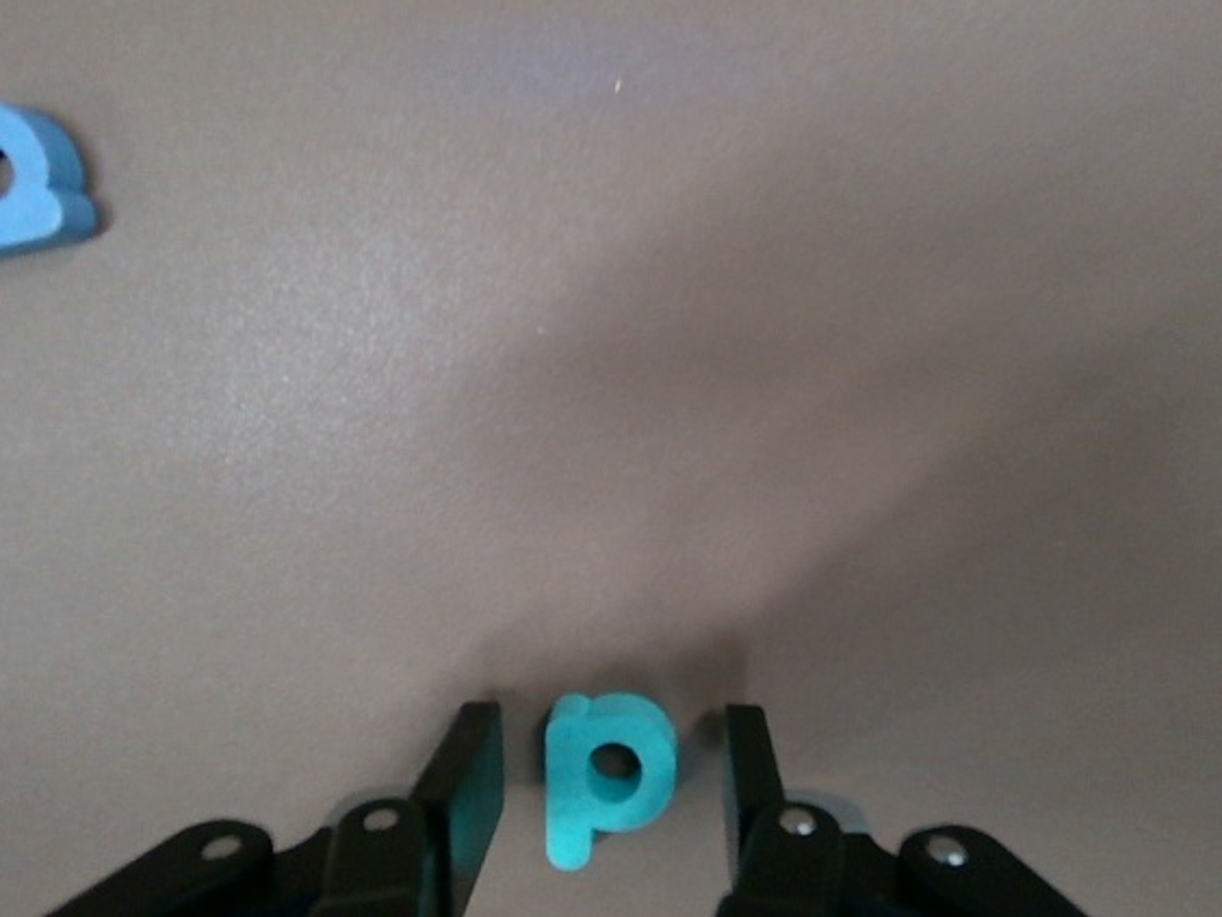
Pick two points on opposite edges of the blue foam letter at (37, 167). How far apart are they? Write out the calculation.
Actual span ≈ 2.3 cm
Edge pixels: (37, 111), (37, 250)
Apparent span = 250 - 111 = 139 px
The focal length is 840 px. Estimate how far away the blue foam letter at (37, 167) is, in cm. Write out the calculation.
Distance = focal length * actual span / apparent span = 840 * 2.3 / 139 = 13.9 cm
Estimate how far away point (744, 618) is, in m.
0.159
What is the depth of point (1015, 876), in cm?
10.3
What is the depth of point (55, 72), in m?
0.144
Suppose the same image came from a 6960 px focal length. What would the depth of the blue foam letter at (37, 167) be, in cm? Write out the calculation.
Distance = focal length * actual span / apparent span = 6960 * 2.3 / 139 = 115.2 cm
